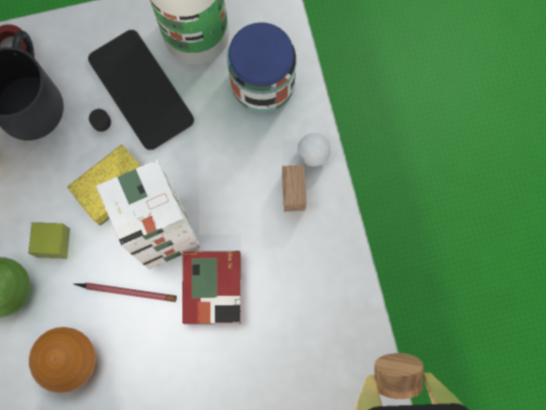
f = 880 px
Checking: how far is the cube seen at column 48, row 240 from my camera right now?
1078 millimeters.
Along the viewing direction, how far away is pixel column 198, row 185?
1130 millimeters.
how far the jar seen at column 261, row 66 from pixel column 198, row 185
182 millimeters.
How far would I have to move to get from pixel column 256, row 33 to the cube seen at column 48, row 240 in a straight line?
355 millimeters.
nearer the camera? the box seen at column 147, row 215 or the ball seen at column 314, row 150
The box.
